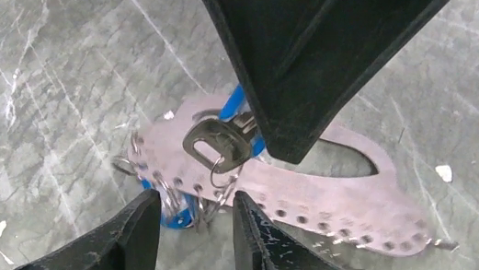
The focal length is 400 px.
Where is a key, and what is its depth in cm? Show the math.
Position in the image: (228, 136)
Endpoints: (185, 150), (253, 139)
Apparent span = √((253 - 185)² + (150 - 139)²) = 69 px
Real span ≈ 2.8 cm
Distance = focal length × real span / apparent span = 400 × 2.8 / 69 = 16.2 cm
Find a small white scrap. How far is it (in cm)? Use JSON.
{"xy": [444, 170], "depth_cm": 21.9}
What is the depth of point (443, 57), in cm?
25.8
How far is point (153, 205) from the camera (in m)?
0.14
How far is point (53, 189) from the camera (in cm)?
22.0
